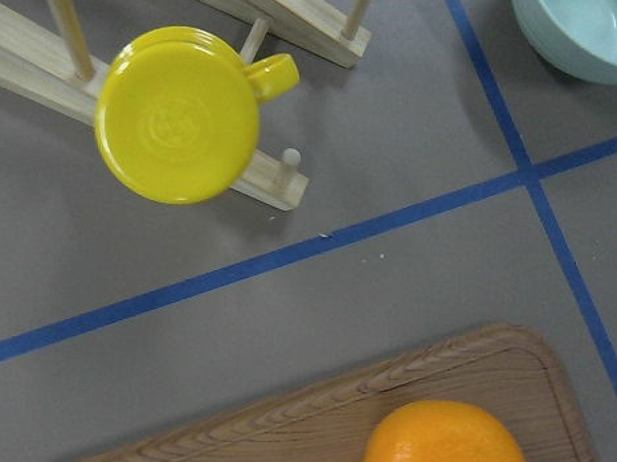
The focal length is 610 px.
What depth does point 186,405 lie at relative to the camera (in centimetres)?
31.8

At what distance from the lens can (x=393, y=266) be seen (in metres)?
0.355

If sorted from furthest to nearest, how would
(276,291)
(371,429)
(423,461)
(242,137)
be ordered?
(276,291), (371,429), (423,461), (242,137)

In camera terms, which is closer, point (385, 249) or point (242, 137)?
point (242, 137)

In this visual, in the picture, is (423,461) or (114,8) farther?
(114,8)

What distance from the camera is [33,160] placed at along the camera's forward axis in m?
0.332

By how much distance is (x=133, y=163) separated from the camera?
24.6 cm

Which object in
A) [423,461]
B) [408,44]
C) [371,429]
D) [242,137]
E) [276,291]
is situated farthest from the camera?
[408,44]

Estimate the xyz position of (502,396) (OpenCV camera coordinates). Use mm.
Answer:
(105, 89, 334)

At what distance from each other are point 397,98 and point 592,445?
0.229m

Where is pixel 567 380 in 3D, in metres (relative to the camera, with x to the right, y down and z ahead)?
(0.145, 0.084, 0.350)

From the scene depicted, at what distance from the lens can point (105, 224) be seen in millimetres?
332

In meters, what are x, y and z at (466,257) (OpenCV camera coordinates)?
(0.093, 0.016, 0.364)

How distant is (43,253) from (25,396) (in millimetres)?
74

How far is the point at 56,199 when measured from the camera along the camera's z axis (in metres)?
0.330

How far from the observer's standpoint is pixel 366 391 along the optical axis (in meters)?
0.321

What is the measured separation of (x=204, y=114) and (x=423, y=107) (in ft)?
0.583

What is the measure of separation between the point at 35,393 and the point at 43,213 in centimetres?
9.5

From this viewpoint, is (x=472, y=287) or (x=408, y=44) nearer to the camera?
(x=472, y=287)

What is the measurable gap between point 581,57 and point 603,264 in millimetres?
123

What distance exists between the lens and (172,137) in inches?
9.68

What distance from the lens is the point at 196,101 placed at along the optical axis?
244 mm

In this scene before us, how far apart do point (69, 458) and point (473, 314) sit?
0.231 m
